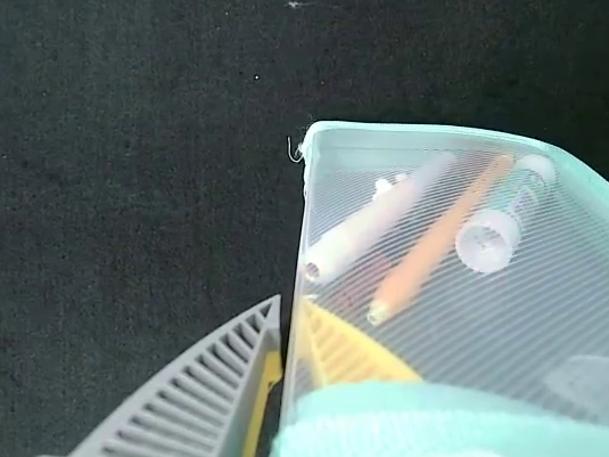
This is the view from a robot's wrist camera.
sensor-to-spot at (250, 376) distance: 0.108 m.
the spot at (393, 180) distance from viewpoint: 0.237 m.
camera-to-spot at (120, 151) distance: 0.264 m.
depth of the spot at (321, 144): 0.246 m.
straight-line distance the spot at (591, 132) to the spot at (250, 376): 0.231 m.
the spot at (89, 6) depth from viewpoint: 0.261 m.
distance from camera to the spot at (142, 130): 0.263 m.
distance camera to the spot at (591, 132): 0.259 m.
